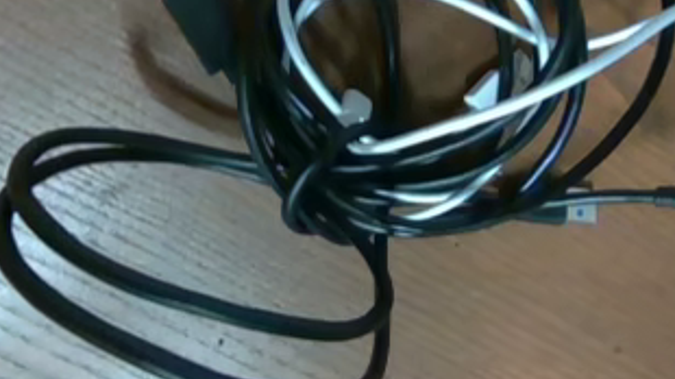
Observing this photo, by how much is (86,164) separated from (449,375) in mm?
152

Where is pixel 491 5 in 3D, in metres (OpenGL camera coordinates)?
(0.049, 0.059, -0.228)

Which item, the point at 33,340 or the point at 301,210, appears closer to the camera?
the point at 301,210

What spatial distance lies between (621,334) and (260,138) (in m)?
0.168

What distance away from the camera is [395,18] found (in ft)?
0.745

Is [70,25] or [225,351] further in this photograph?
[225,351]

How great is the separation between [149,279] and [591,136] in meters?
0.162

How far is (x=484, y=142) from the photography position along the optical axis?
0.720ft

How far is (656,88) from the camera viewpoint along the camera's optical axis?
247mm

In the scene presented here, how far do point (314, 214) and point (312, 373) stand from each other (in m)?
0.077

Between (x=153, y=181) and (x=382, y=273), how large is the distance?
0.277ft

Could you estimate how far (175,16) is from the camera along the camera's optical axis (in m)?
0.214

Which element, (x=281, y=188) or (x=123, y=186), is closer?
(x=281, y=188)

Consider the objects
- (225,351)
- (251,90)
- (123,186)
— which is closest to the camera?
(251,90)

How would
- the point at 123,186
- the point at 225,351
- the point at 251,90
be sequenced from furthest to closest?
the point at 225,351 → the point at 123,186 → the point at 251,90

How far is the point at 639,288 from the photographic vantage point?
0.271m

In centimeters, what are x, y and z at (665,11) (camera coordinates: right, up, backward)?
(10.1, 5.4, -21.9)

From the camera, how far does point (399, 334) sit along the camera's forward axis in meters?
0.261

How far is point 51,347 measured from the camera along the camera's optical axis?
9.51 inches

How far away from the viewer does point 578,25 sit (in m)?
0.214

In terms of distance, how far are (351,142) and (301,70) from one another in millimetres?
25

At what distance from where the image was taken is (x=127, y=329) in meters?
0.244

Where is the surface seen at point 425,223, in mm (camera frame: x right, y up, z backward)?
(27, -11, -219)
